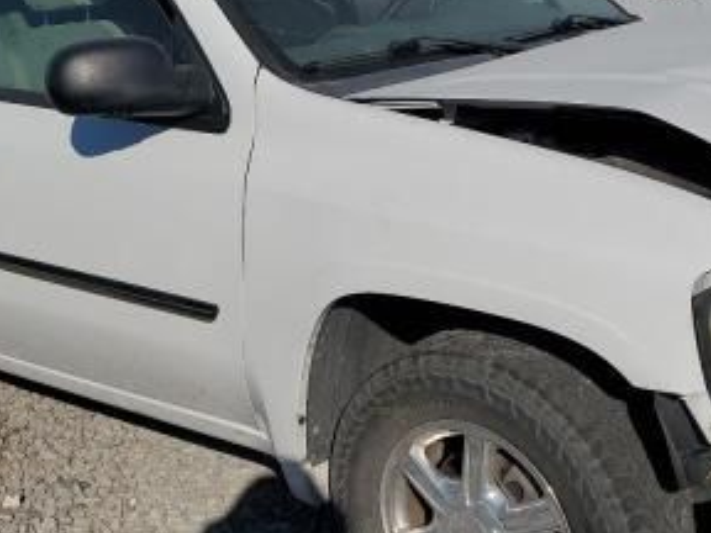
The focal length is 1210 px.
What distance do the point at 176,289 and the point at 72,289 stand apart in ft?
1.33

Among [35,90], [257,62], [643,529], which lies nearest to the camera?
[643,529]

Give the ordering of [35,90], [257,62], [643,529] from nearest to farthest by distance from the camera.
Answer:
1. [643,529]
2. [257,62]
3. [35,90]

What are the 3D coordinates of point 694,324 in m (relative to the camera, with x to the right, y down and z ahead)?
(0.62, 0.11, 2.18)

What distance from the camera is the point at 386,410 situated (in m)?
2.63

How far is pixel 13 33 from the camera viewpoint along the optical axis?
11.3 ft

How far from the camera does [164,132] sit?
2.92m

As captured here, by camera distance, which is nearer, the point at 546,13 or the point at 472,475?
the point at 472,475

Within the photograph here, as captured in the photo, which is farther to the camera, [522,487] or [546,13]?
[546,13]

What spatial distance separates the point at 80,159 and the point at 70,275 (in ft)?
1.04

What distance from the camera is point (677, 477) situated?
2298mm

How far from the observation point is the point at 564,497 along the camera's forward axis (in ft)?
7.83

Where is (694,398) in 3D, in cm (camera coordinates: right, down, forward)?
(63, 24, 221)

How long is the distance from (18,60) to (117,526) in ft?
4.49

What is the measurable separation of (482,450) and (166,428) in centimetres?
184

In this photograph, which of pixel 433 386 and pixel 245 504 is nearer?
pixel 433 386

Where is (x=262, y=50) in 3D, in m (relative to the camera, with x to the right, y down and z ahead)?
(-0.22, -0.51, 2.85)

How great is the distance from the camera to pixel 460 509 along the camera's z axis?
2.61m

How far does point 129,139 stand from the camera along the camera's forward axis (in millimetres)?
2984

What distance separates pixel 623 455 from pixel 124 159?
142cm

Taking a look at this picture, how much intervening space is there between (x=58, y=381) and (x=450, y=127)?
1.59 metres

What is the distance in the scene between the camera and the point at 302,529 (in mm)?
3461

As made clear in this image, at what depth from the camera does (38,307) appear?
11.0ft
